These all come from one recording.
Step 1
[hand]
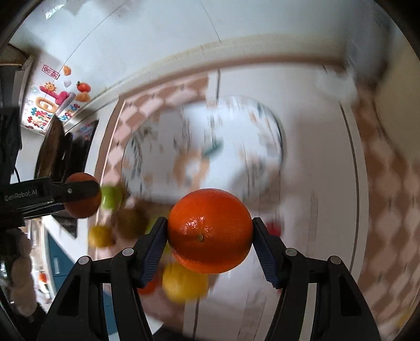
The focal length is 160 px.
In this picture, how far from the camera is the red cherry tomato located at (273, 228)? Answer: Approx. 187 millimetres.
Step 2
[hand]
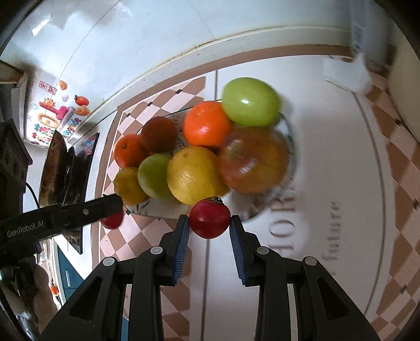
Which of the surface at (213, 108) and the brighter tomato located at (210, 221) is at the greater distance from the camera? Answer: The surface at (213, 108).
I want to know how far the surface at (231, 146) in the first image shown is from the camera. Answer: Approx. 235 millimetres.
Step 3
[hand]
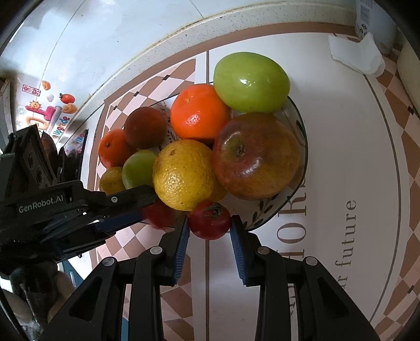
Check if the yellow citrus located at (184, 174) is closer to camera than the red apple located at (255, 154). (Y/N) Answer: N.
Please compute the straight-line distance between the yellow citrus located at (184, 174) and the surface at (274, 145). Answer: Approx. 65 millimetres.
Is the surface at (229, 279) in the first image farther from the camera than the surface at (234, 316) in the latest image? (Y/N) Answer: Y.
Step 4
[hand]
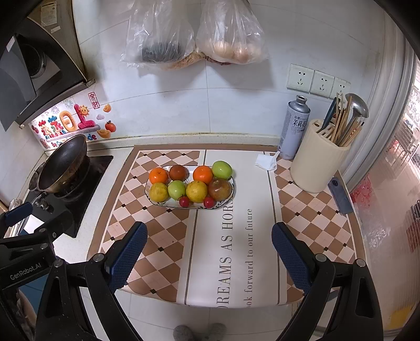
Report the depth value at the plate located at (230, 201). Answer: Approx. 485 millimetres.
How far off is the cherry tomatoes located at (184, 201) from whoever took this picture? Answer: Approx. 439 millimetres.
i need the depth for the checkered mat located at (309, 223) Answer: Approx. 412 millimetres.
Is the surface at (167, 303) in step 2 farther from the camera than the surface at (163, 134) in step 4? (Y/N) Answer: N.
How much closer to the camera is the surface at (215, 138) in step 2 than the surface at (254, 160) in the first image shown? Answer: 43 millimetres.
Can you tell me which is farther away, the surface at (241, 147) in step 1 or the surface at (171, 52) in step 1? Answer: The surface at (171, 52) in step 1.
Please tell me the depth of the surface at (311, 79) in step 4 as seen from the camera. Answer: Approx. 389 millimetres.
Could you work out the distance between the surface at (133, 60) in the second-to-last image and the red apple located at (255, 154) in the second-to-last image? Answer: Approx. 345 millimetres.
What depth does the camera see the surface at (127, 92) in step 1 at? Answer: Approx. 399 millimetres.
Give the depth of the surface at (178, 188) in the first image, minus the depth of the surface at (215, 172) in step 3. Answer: 132 millimetres.
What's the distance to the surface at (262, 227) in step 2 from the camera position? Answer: Approx. 170 millimetres.
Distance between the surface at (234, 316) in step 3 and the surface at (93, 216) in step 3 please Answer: Approx. 185 millimetres.
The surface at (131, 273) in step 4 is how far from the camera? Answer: Approx. 350 millimetres.
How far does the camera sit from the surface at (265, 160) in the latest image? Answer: Approx. 567 millimetres.
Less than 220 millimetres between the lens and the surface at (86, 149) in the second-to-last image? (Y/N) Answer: N.
